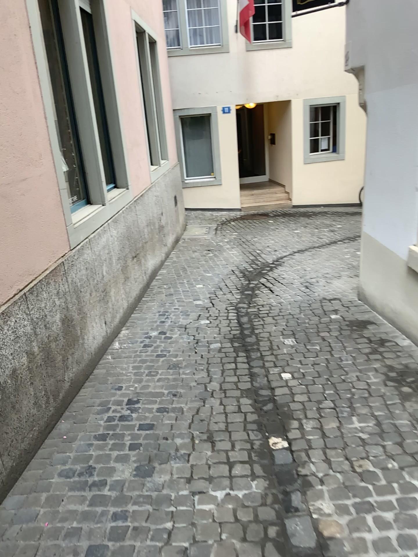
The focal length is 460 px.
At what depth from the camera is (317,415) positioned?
282cm

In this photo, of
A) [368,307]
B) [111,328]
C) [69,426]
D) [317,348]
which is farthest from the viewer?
[368,307]

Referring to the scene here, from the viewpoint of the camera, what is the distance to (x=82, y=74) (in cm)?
406

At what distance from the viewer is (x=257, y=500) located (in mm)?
2160

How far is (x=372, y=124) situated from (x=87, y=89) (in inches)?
98.6

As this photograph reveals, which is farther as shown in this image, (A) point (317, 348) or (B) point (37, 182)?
(A) point (317, 348)

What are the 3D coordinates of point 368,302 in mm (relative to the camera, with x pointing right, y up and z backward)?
(1587, -299, -4602)

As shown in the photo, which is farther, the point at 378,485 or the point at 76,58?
the point at 76,58

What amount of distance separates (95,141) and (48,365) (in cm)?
232

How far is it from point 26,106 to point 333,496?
2679 millimetres

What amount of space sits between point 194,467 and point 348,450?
0.82 m

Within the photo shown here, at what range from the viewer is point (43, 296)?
289 centimetres

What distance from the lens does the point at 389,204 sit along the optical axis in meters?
3.90

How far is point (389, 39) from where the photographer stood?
11.7ft

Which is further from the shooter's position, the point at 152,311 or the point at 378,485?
the point at 152,311

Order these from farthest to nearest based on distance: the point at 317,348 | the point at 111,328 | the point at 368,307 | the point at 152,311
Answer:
the point at 152,311
the point at 368,307
the point at 111,328
the point at 317,348

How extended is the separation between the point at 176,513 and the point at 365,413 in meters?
1.31

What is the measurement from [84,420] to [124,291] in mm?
1989

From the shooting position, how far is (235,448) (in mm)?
2570

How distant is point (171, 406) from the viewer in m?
3.05

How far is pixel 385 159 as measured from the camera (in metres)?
3.81

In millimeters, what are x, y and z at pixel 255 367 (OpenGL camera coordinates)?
(358, -731, -3553)

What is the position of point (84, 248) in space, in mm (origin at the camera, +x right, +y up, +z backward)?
(-1001, 198, -3768)
